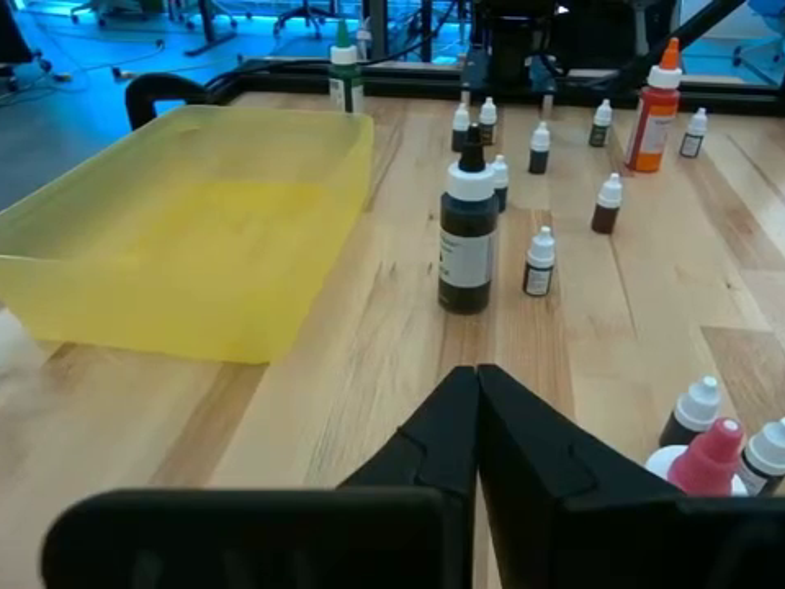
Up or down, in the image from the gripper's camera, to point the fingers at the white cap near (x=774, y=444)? down
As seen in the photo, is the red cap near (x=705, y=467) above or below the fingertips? below
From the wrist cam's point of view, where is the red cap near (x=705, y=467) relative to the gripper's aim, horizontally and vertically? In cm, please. right by 8.7 centimetres, down by 6.3 centimetres
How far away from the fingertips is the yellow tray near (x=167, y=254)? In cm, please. 36.1 centimetres
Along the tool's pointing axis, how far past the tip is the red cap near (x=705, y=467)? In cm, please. 5.8 centimetres
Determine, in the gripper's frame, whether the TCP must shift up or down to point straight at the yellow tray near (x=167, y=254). down
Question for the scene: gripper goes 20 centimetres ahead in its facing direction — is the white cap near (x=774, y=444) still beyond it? no
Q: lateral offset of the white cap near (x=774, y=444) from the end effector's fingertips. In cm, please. right by 13.5 centimetres
